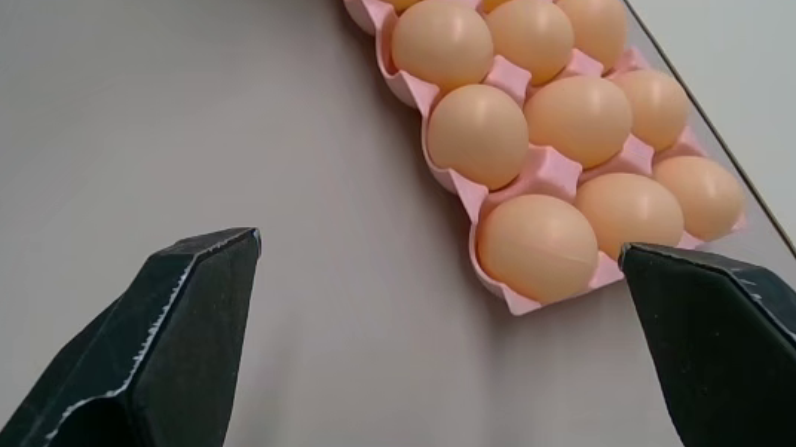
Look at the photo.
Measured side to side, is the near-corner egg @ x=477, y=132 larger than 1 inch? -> Yes.
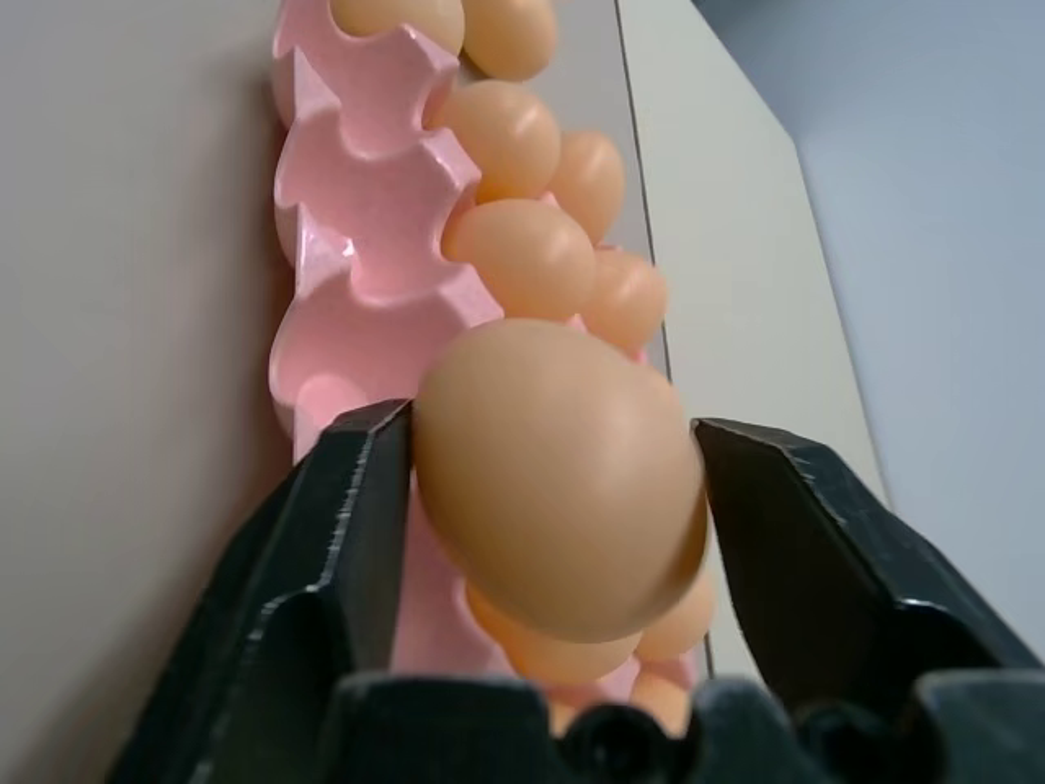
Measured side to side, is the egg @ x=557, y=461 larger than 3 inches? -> No.
